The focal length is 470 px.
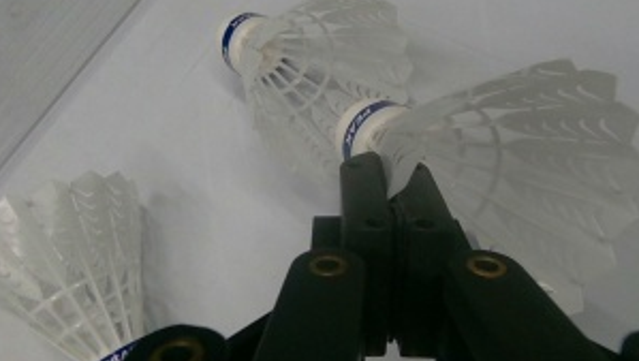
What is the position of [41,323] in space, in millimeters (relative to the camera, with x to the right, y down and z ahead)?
(-89, 46, 152)

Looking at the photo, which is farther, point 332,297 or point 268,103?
point 268,103

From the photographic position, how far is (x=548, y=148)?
0.12m

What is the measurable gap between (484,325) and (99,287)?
13.5 centimetres

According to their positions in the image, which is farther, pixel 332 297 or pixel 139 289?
pixel 139 289

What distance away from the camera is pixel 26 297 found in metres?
0.15

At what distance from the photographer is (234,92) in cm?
20.6

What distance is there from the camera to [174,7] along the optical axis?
0.24 metres

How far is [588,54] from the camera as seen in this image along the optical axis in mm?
160

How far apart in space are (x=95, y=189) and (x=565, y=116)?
145 mm

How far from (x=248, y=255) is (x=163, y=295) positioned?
0.04 m

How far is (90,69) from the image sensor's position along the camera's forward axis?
242 millimetres

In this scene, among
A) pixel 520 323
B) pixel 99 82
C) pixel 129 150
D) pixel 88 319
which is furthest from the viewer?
pixel 99 82

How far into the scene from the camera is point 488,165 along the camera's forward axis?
12.7 cm

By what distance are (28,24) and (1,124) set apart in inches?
2.48

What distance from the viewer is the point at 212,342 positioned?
0.198 ft

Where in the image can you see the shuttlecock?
(490, 150)

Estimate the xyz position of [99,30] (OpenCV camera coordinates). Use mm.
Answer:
(-115, -78, 248)
